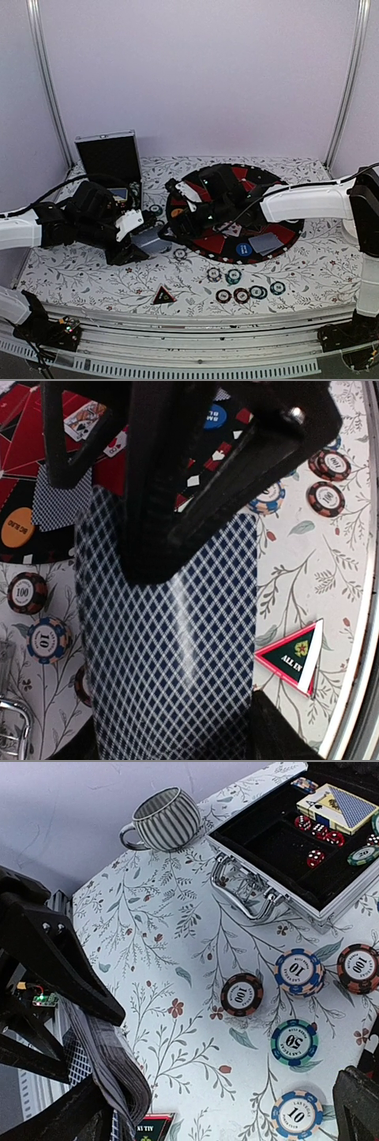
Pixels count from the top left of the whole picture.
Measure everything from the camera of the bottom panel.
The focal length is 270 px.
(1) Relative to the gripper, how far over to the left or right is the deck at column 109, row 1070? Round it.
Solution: Roughly 5 cm to the left.
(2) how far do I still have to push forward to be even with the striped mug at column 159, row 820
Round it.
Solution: 33 cm more.
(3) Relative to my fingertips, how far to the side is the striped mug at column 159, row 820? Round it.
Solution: Maybe 8 cm to the left.
